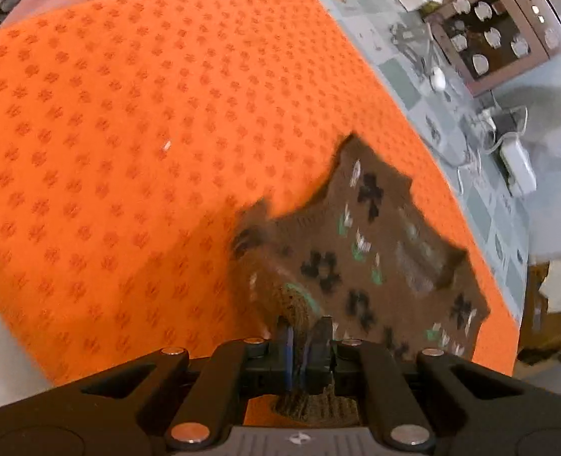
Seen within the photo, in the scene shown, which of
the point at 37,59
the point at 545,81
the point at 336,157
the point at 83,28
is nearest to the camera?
the point at 37,59

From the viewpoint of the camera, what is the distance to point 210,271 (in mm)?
280

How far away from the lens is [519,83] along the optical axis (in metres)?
0.994

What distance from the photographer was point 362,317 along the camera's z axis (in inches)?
13.27

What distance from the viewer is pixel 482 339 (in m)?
0.520

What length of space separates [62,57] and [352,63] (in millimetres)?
410

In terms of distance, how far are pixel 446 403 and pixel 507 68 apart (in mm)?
1023

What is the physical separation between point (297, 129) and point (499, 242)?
55.9cm

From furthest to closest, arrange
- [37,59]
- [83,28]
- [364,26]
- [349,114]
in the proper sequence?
[364,26], [349,114], [83,28], [37,59]

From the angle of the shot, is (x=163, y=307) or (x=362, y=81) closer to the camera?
(x=163, y=307)

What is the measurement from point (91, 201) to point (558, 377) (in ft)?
5.025

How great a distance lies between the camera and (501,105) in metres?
1.010

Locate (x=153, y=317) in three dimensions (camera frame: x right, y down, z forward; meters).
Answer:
(-0.087, 0.061, 0.241)

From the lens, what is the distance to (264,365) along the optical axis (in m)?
0.099

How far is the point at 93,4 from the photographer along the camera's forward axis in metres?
0.275

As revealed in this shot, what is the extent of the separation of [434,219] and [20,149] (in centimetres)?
51.7

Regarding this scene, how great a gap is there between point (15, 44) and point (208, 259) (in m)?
0.244

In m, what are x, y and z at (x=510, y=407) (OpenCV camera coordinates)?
(0.047, 0.037, 0.059)

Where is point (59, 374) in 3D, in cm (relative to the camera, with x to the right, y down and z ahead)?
(-13.9, 9.0, 19.1)

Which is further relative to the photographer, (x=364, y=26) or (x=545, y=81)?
(x=545, y=81)

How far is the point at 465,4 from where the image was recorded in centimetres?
78.5

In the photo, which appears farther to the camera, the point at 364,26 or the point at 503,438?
the point at 364,26

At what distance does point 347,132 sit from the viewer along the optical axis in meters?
0.441
